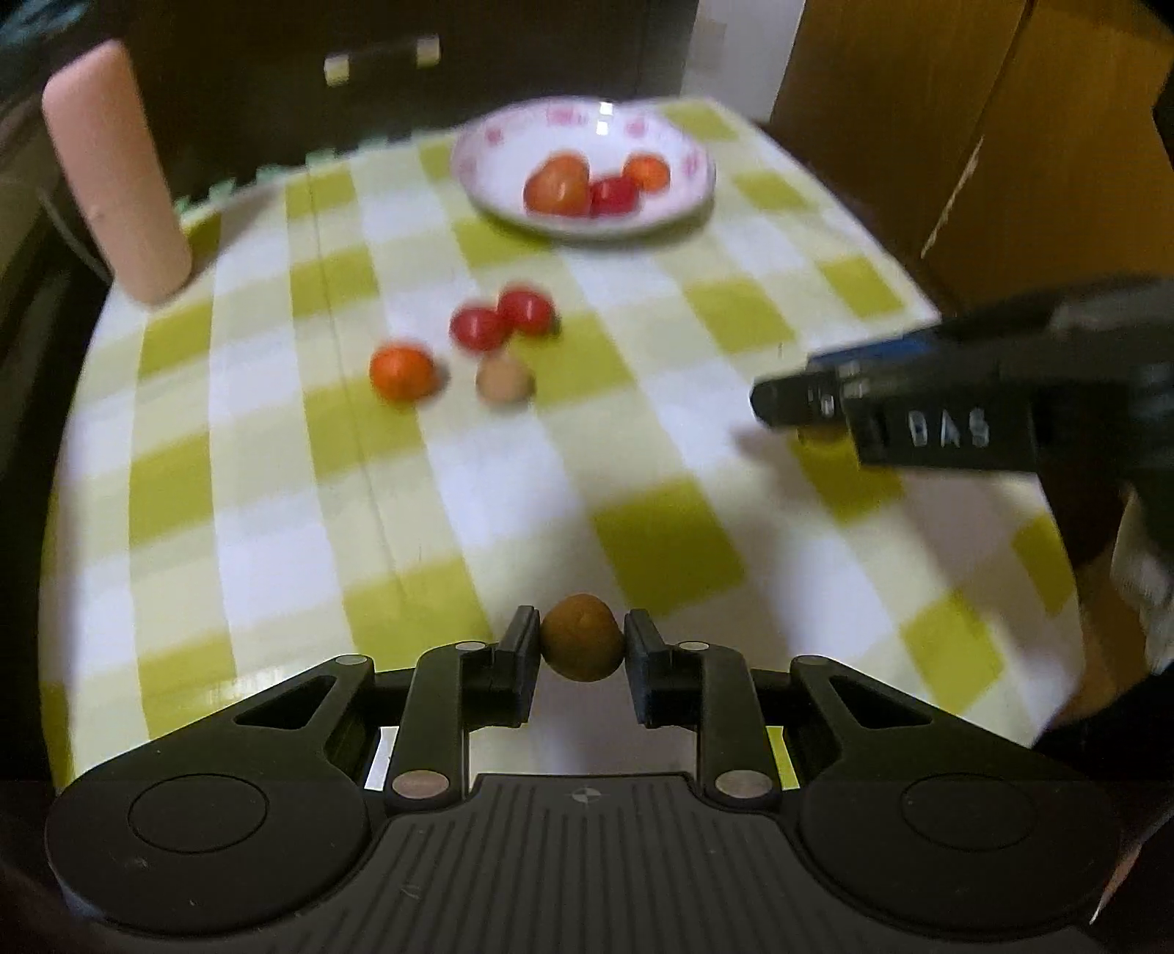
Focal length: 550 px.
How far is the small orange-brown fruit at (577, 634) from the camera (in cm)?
14.4
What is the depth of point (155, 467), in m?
0.224
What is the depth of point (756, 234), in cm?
34.7
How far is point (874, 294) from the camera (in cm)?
33.0
